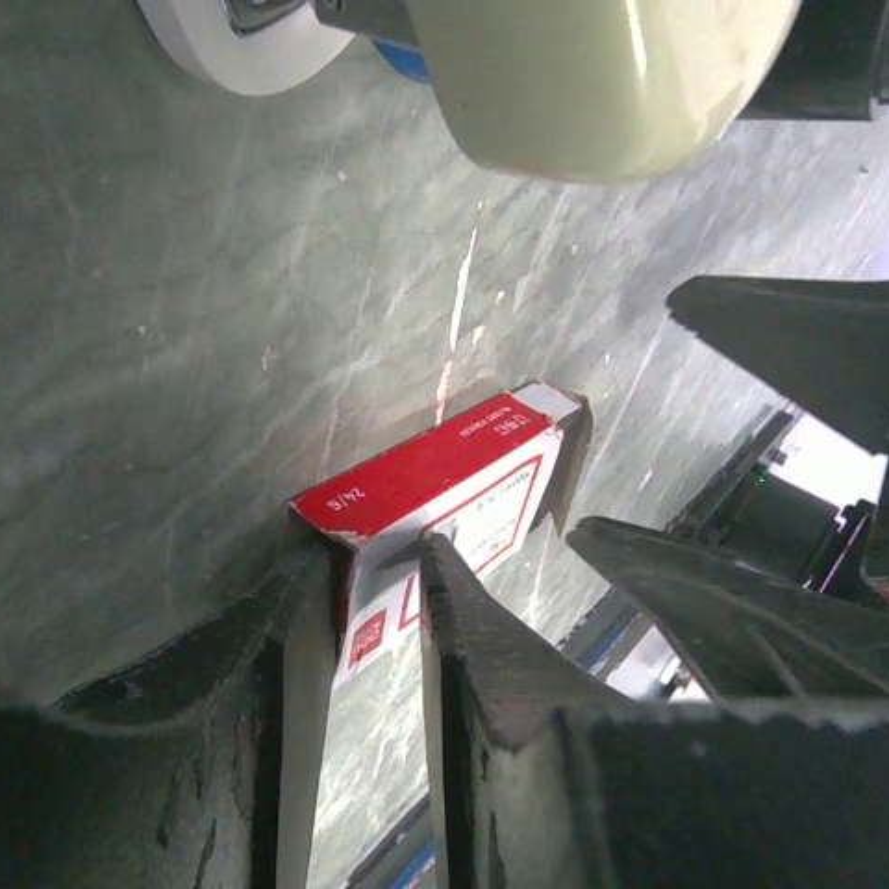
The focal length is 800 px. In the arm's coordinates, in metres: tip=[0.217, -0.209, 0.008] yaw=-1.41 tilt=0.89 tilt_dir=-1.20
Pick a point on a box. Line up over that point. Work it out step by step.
Box: at (476, 476)
Where the gripper would land: (374, 543)
Gap right in the picture ≈ 0.024 m
Gap up in the picture ≈ 0.003 m
Picture right, in the arm's axes = (cos(yaw), sin(yaw)) = (cos(-1.41), sin(-1.41)) = (0.160, -0.987)
Picture up, in the arm's axes = (-sin(yaw), cos(yaw)) = (0.987, 0.160)
Move = gap right × picture right + gap up × picture up = 0.024 × (0.160, -0.987) + 0.003 × (0.987, 0.160) = (0.007, -0.023) m
Target = tip + move = (0.217, -0.209) + (0.007, -0.023) = (0.224, -0.232) m
Distance to move = √(0.007² + (-0.023)²) = 0.024 m
Already lined up (within 0.02 m)? 0.024 ≥ 0.02, so no
